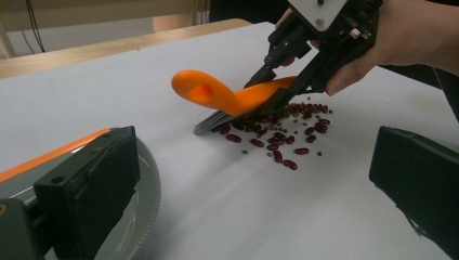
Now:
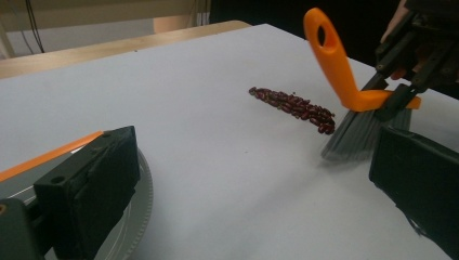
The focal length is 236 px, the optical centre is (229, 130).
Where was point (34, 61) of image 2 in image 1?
[36, 60]
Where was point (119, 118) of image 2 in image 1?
[124, 115]
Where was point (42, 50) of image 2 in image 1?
[43, 49]
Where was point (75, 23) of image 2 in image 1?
[75, 22]
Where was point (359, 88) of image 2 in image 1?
hidden
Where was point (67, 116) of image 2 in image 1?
[73, 114]
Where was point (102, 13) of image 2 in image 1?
[102, 12]
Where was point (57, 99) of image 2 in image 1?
[63, 97]
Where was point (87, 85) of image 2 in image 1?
[91, 83]
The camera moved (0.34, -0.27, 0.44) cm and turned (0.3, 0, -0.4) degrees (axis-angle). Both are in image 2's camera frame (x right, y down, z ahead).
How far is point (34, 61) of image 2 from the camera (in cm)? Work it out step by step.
Same point in image 1: (36, 60)
Lens distortion: small
With the camera's turn undone = (36, 60) rotated by (-0.3, 0, 0.4) degrees = (37, 60)
Shift in x = 37 - 34 = 3 px, too small to triangulate
Depth by eye ≈ 36.3 cm
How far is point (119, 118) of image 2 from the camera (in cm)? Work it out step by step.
Same point in image 1: (124, 115)
Lens distortion: small
With the camera's turn undone = (124, 115) rotated by (-0.3, 0, 0.4) degrees = (124, 116)
Shift in x = 124 - 119 = 5 px, too small to triangulate
Depth by eye ≈ 27.3 cm
